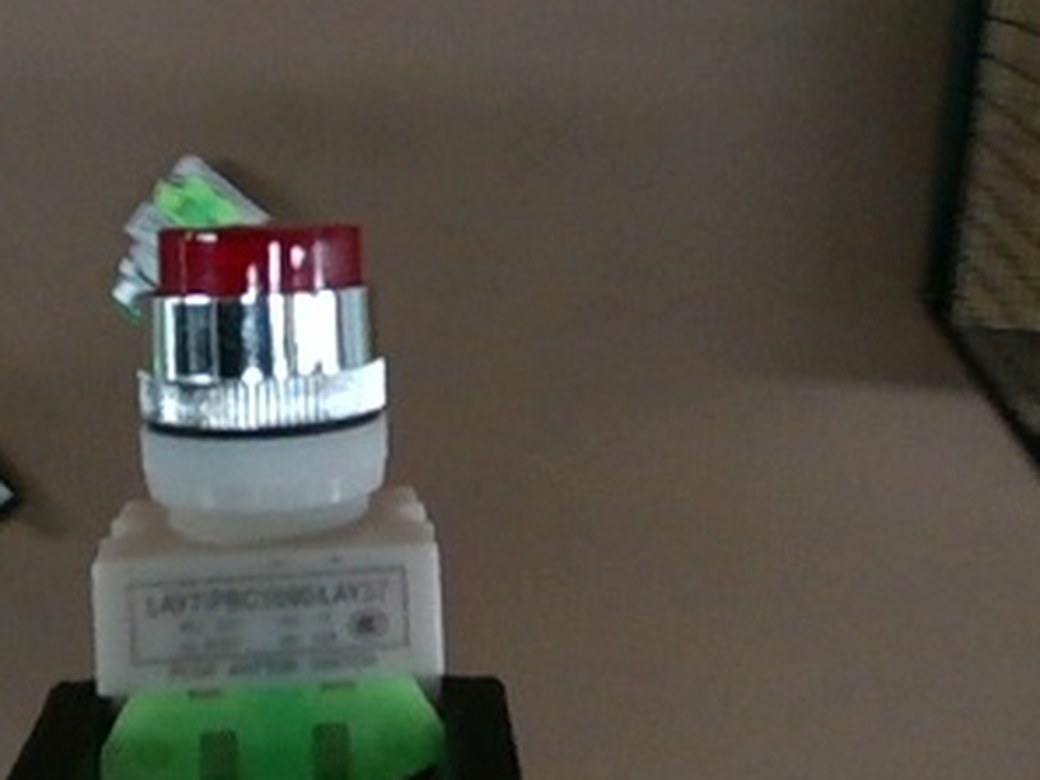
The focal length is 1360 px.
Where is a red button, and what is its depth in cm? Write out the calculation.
Location: (201, 260)
Edge pixels: (163, 263), (362, 258)
Apparent size = √((362 − 163)² + (263 − 258)²) = 199 px
Physical size ≈ 2.2 cm
Depth = focal length × physical size ÷ apparent size = 1360 × 2.2 ÷ 199 = 15.0 cm
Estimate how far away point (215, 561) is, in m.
0.141
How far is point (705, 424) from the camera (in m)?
0.508
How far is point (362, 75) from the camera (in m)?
0.507
